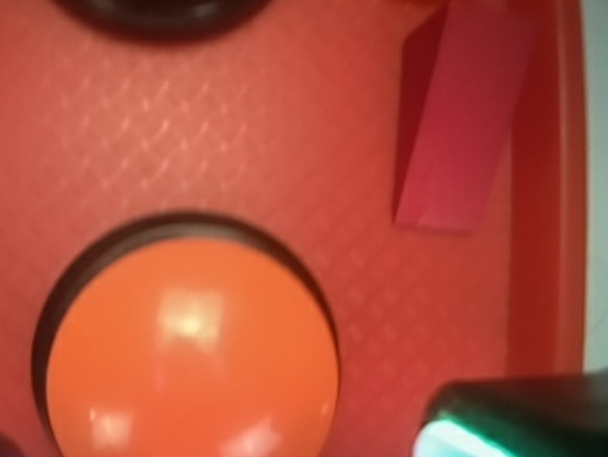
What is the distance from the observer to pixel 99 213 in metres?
0.144

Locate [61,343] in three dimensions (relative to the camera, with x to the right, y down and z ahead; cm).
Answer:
(-5.5, 2.6, 10.8)

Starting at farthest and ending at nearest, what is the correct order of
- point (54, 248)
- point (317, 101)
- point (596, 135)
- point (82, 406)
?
point (596, 135) > point (317, 101) > point (54, 248) > point (82, 406)

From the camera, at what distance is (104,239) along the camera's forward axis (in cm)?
13.5

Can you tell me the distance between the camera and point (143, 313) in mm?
113

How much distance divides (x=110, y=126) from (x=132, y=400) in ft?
0.264

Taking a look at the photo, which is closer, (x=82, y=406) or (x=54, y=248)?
(x=82, y=406)

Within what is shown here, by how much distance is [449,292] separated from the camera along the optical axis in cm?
17.6

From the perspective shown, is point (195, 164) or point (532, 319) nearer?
point (195, 164)

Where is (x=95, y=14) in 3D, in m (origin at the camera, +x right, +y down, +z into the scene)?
(-0.061, -0.064, 0.147)

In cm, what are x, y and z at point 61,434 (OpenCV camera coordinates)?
(-5.5, 4.7, 10.6)

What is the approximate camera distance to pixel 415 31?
168 mm

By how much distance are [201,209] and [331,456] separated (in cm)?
8.9

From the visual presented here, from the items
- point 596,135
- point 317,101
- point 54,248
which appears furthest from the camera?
point 596,135

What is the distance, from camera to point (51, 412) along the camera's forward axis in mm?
106

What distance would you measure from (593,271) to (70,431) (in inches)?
7.29

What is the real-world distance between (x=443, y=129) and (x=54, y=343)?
125mm

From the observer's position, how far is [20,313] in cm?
13.6

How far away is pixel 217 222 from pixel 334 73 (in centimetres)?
6.5

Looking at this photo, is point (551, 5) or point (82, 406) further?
point (551, 5)

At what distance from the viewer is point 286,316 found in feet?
0.401

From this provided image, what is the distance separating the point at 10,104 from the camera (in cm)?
13.9
